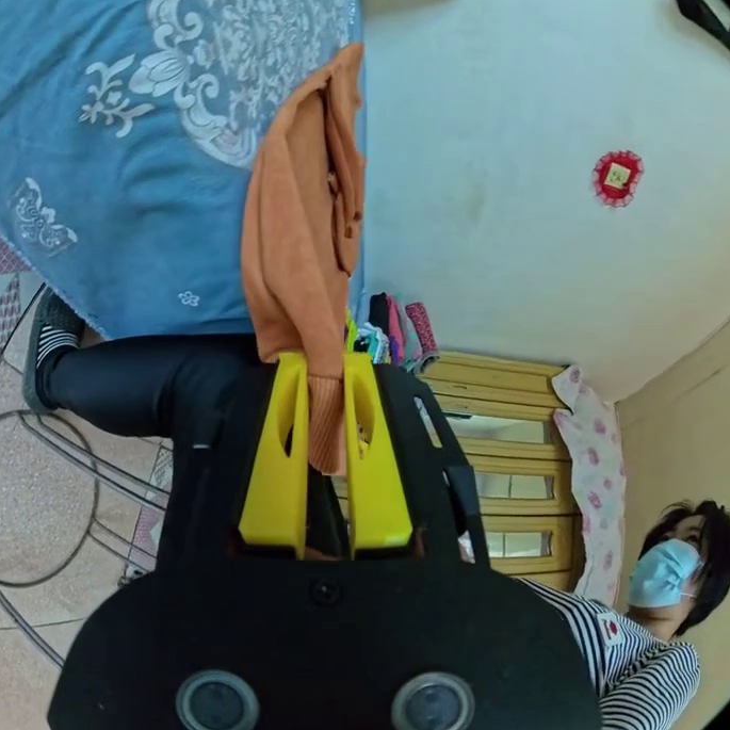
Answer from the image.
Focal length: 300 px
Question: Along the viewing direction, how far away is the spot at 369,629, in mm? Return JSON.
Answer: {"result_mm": 42}

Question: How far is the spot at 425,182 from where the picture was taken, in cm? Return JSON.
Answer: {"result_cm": 131.8}

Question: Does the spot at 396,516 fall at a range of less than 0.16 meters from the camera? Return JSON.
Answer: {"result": true}

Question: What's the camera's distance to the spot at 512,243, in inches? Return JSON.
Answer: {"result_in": 61.9}

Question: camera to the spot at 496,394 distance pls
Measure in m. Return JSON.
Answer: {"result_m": 2.420}

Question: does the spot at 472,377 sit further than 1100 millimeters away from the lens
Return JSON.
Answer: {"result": true}

